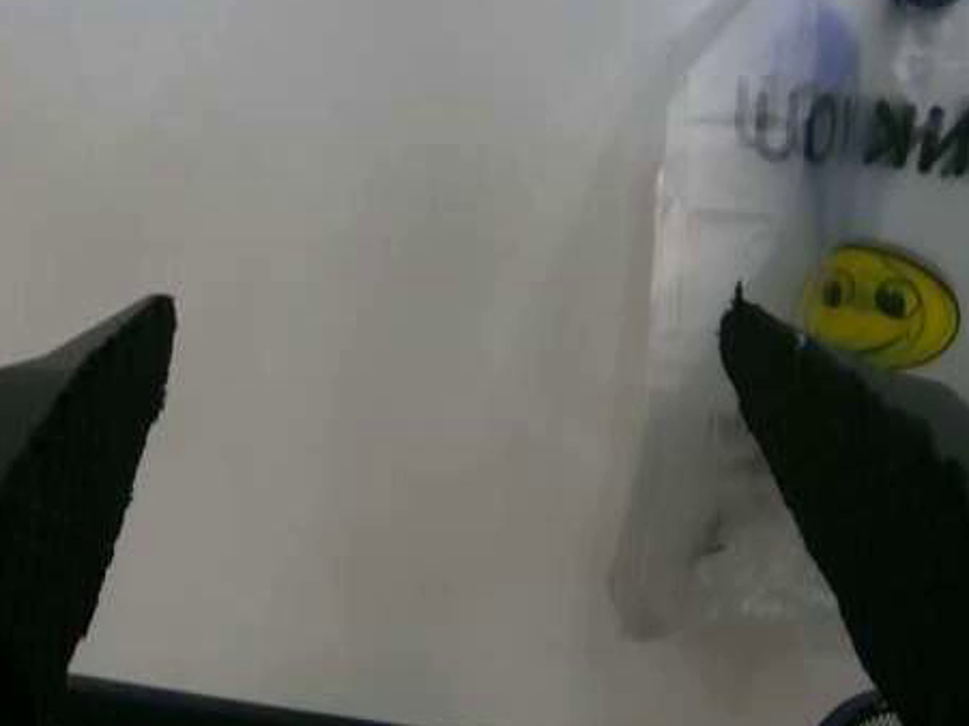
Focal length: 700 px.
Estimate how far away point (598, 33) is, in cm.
42.9
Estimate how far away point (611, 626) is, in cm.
51.8
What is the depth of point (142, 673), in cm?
55.5
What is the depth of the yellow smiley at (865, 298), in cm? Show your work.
Real size: about 9.1 cm
Edges: (815, 276), (955, 338)
Size in the image = sqrt((955 - 815)^2 + (338 - 276)^2) = 153 px
Depth = focal length * real size / size in the image = 700 * 9.1 / 153 = 41.6 cm
